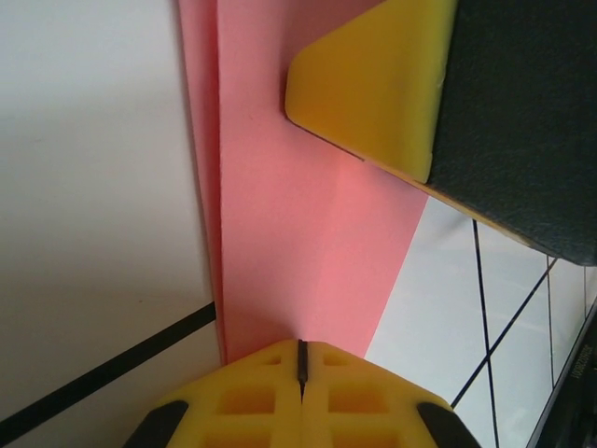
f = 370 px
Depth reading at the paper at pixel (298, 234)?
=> 95mm
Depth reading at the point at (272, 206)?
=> 88mm
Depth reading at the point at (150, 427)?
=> 57mm
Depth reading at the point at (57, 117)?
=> 60mm
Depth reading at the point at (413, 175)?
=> 64mm
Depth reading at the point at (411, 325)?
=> 135mm
